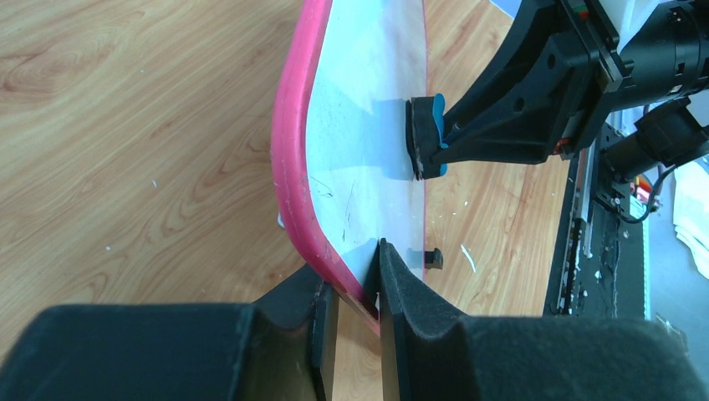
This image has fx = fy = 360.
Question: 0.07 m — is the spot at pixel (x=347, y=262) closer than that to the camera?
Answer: No.

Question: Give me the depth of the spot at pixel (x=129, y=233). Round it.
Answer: ~0.28 m.

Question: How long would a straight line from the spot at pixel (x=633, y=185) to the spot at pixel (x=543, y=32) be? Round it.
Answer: ~0.53 m.

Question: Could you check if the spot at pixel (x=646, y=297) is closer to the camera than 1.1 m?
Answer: Yes.

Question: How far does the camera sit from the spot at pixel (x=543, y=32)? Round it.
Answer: ~0.21 m.

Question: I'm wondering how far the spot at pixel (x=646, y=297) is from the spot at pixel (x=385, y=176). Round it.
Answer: ~0.52 m.

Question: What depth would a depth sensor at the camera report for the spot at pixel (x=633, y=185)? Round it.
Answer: ~0.60 m.

